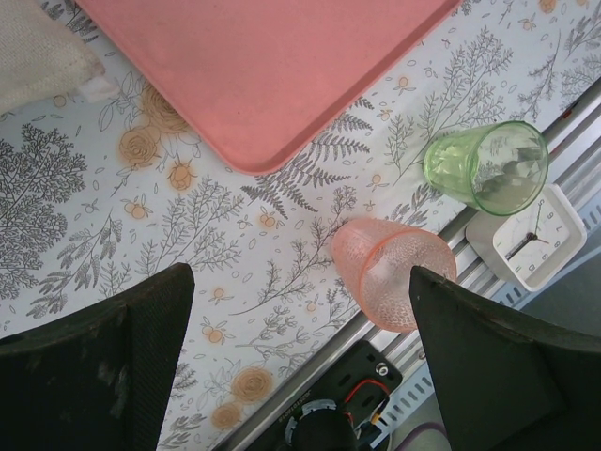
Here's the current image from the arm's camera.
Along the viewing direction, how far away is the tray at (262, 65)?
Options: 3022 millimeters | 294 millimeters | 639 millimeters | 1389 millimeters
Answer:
294 millimeters
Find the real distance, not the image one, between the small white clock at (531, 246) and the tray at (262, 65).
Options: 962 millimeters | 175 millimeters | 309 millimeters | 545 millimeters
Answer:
309 millimeters
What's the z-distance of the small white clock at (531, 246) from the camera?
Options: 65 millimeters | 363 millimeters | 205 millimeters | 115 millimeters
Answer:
363 millimeters
